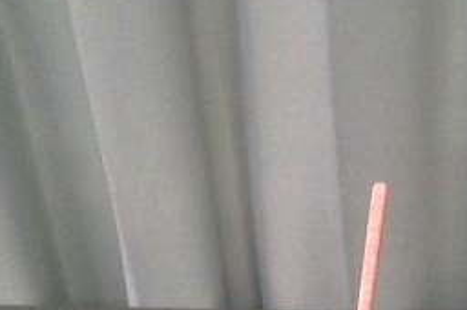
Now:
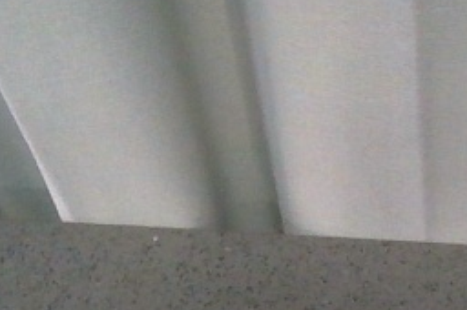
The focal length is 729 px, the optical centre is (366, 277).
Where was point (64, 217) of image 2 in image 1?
[132, 304]
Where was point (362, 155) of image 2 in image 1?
[311, 253]
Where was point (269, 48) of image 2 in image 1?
[263, 197]
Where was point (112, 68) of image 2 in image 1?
[178, 207]
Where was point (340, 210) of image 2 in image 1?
[299, 289]
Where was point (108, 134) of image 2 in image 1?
[170, 245]
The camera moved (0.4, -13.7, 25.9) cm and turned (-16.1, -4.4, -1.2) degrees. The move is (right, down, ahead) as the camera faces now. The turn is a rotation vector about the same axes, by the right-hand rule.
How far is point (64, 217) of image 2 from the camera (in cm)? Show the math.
Same point in image 1: (132, 304)
Lens distortion: small
Corrected for the turn = (132, 304) rotated by (16.1, 4.4, 1.2) degrees = (188, 93)
Disparity in x = 188 − 64 = 124 px
Pixels from centre = 188 − 366 = -178 px
Depth = (focal length × move right − pixels from centre × move ahead) ÷ disparity = (729 × 0.4 − (-178) × 25.9) ÷ 124 = (291.6 − (-4610.2)) ÷ 124 = 4901.8 ÷ 124 = 39.5 cm
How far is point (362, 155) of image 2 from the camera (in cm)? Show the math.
Same point in image 1: (311, 253)
Lens distortion: small
Corrected for the turn = (311, 253) rotated by (16.1, 4.4, 1.2) degrees = (369, 40)
Disparity in y = 40 − 155 = -115 px
Pixels from centre = 40 − 277 = -237 px
Depth = (focal length × move down − pixels from centre × move ahead) ÷ disparity = (729 × (-13.7) − (-237) × 25.9) ÷ (-115) = (-9987.3 − (-6138.3)) ÷ (-115) = -3849 ÷ (-115) = 33.5 cm
